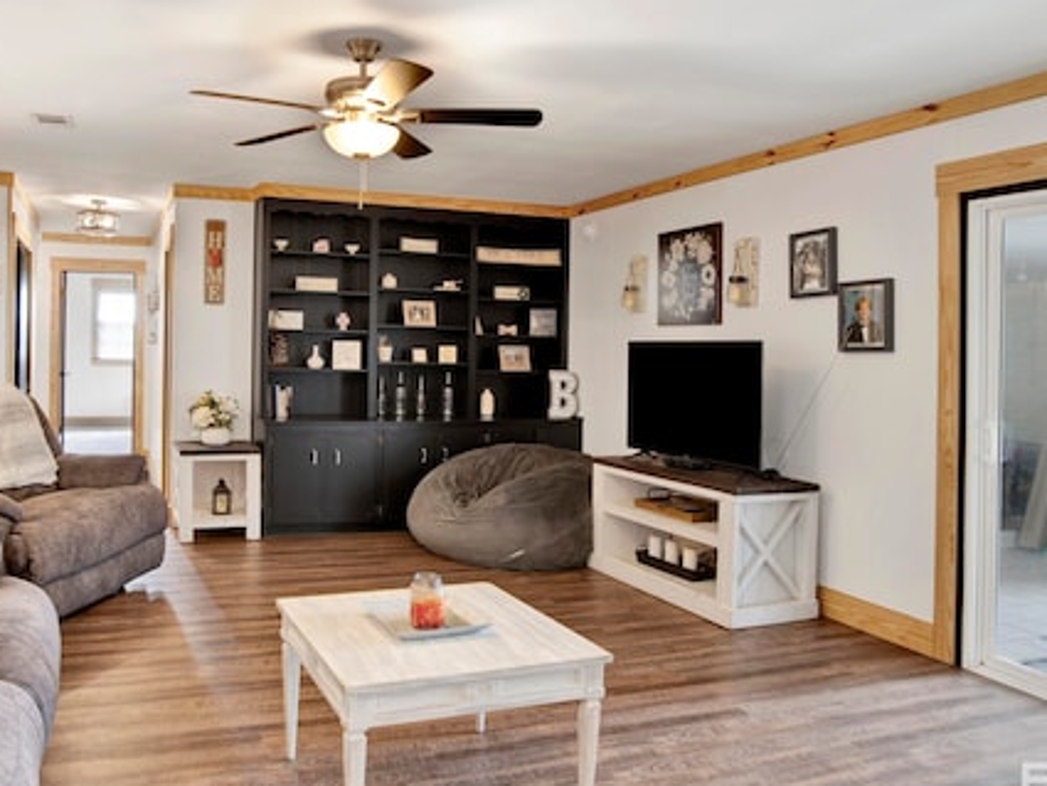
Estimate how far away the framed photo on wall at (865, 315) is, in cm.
412.9
